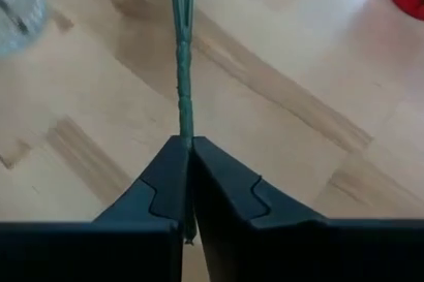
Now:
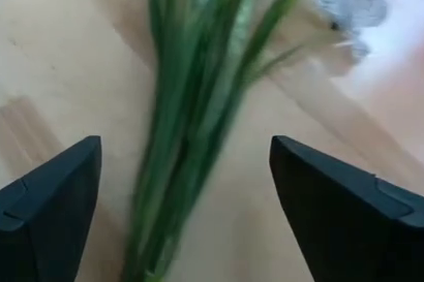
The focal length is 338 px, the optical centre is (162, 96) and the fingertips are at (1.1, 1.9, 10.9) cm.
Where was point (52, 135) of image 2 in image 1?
[91, 140]
